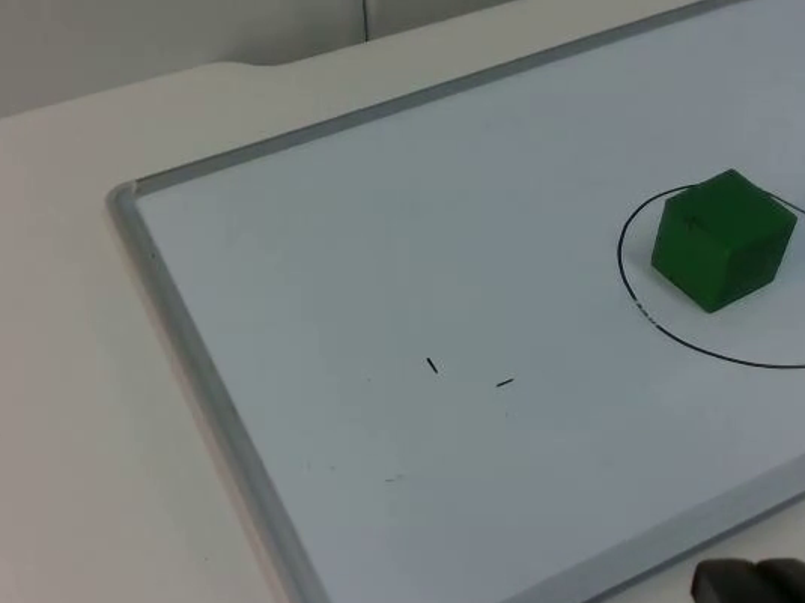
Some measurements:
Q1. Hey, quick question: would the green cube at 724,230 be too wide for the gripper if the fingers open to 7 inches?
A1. nope

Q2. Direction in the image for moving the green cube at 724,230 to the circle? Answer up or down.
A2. down

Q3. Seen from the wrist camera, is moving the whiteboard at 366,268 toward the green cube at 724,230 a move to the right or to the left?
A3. right

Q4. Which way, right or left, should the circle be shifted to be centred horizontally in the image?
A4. left

